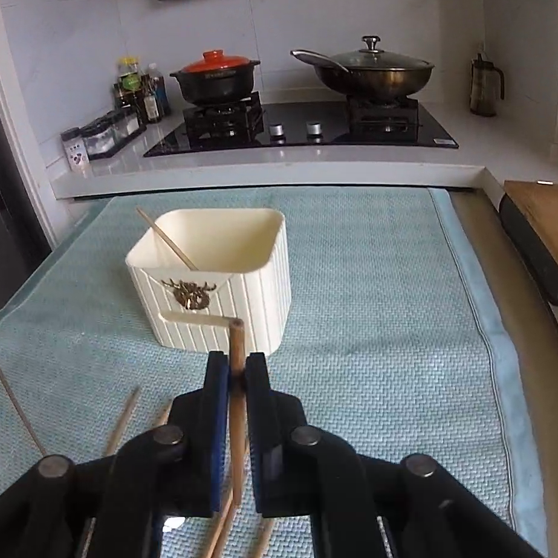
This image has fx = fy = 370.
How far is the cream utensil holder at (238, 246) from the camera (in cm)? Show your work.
True size ≈ 17.6 cm
Edges: (208, 208), (208, 350)
Size in the image = 350 − 208 = 142 px
Distance = focal length × true size ÷ size in the image = 370 × 17.6 ÷ 142 = 45.9 cm
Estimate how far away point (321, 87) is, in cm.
113.9
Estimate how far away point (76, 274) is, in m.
0.63
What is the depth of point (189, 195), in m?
0.79
